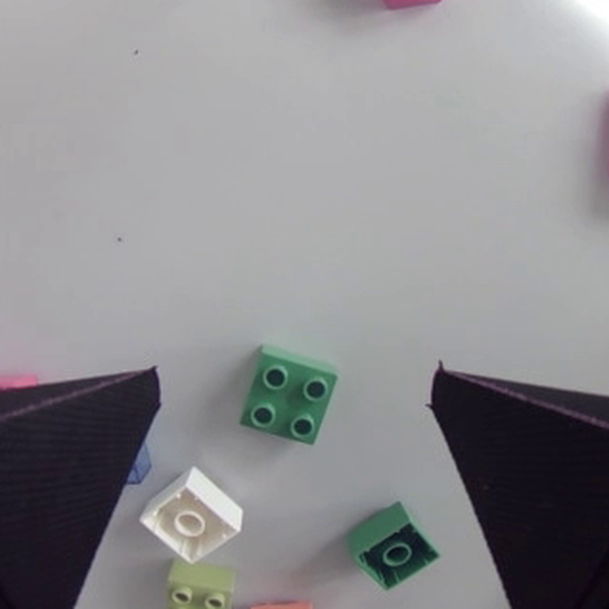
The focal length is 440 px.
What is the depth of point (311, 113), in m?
0.183
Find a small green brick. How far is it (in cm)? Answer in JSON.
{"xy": [290, 395], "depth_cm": 16.3}
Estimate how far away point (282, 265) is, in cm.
18.2
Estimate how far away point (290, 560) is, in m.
0.180
